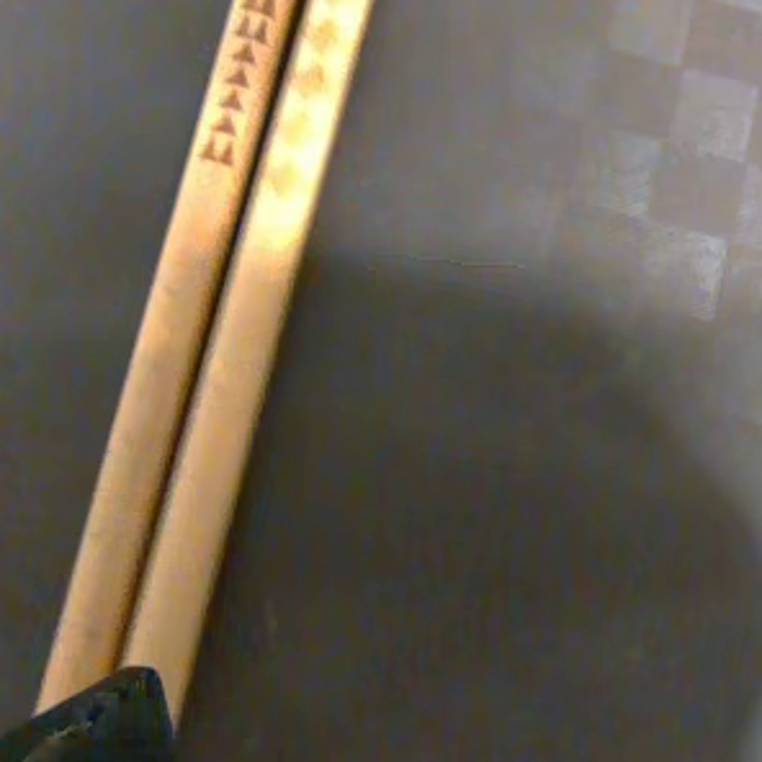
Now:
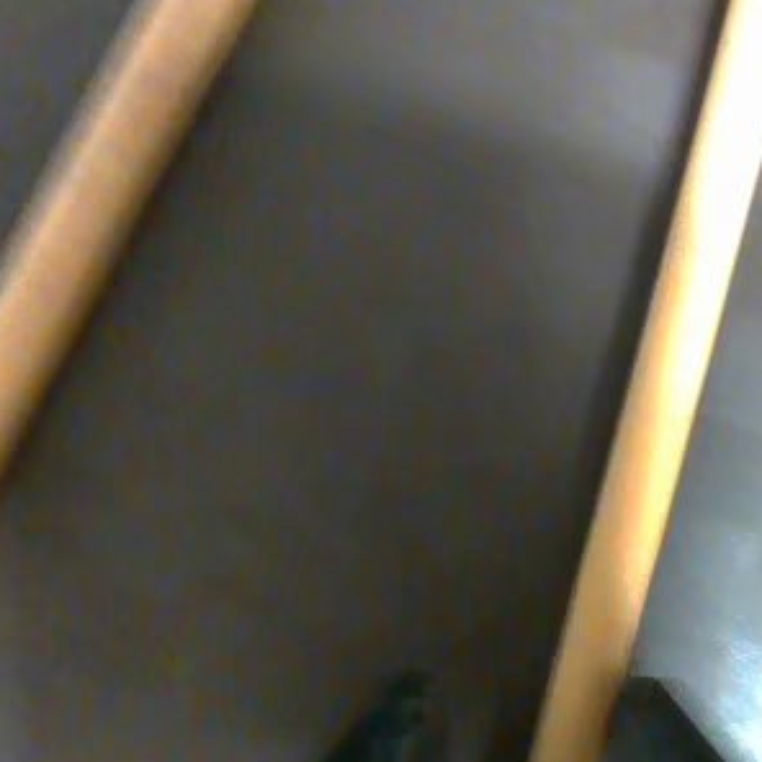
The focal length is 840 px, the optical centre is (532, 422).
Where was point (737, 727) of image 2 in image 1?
out of view
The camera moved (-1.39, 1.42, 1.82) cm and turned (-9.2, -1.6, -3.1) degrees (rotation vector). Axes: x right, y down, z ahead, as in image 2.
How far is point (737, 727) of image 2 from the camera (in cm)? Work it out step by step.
Match in image 1: out of view, so can't triangulate
Depth by eye ≈ 9.8 cm
